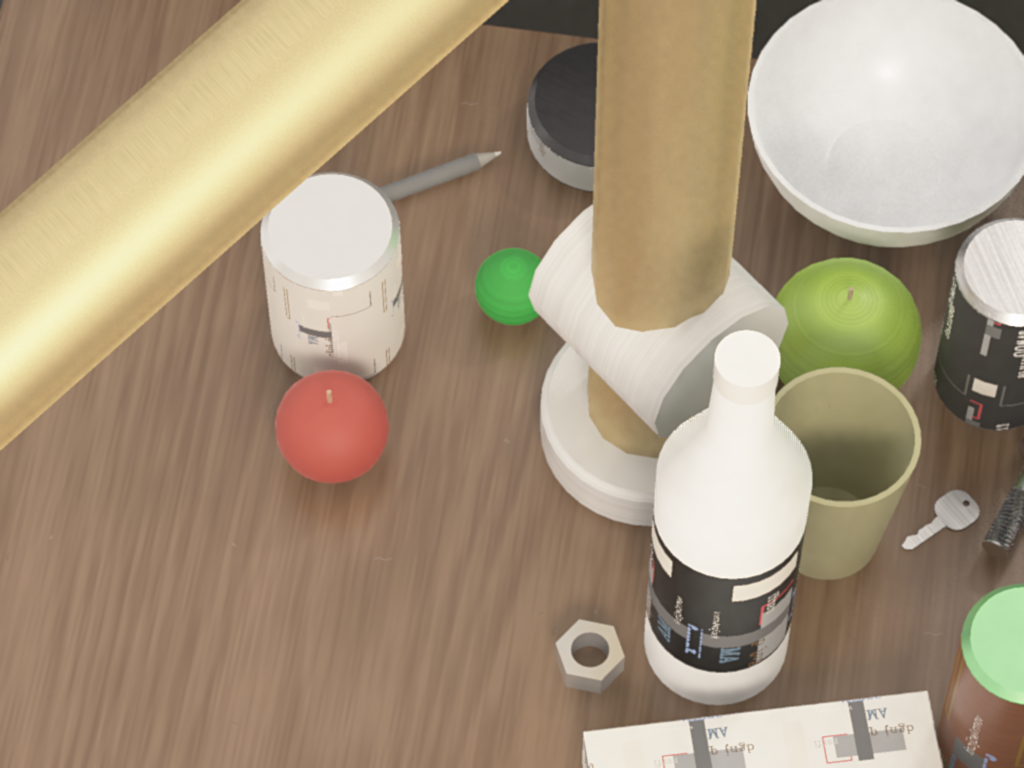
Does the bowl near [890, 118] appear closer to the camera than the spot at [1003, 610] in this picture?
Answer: No.
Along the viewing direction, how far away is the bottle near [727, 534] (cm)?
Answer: The bottle near [727, 534] sits about 176 cm away.
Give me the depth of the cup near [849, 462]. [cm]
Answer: Somewhere near 196 cm.
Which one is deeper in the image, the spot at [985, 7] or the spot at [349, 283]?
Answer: The spot at [985, 7] is the farther one.
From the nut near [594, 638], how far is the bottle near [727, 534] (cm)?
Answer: Estimated: 19 cm.
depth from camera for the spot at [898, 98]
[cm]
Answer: Close to 211 cm.
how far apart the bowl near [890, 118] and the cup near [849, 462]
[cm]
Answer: It's about 24 cm.
